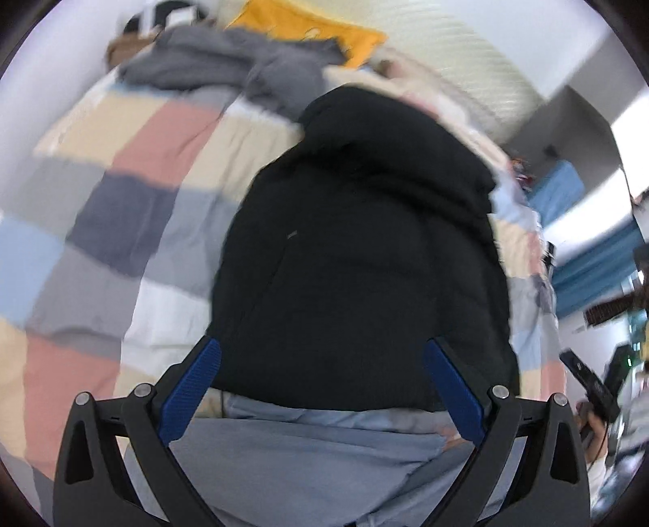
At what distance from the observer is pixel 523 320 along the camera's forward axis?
1.652 ft

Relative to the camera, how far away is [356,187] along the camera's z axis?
1.332ft

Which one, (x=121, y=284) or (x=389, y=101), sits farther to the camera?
(x=389, y=101)

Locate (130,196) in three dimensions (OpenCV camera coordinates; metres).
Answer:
(-0.296, -0.112, 0.294)

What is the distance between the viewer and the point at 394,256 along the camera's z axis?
1.135ft

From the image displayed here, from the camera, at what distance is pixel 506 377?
33.6 cm

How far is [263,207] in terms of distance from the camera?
0.320 m

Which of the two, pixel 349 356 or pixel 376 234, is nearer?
pixel 349 356

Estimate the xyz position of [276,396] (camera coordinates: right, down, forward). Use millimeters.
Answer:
(-46, 134, 234)

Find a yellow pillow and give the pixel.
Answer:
(312,28)

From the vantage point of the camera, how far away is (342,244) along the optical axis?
33.6cm

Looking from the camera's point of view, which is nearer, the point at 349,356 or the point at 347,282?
the point at 349,356

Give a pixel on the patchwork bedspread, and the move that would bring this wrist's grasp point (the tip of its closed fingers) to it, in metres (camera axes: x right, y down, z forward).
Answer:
(134, 194), offset (-0.290, -0.149, 0.167)

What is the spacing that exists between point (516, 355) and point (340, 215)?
0.464 metres

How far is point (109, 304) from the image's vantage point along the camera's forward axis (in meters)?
0.233

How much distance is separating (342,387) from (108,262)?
343 millimetres

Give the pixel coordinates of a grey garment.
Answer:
(227, 61)

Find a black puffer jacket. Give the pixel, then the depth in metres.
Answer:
(365, 251), 0.337 metres

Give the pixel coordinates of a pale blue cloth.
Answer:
[304,453]

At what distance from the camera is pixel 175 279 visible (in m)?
0.278

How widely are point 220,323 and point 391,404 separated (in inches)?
8.35

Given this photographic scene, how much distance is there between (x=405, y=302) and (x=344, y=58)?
0.907m
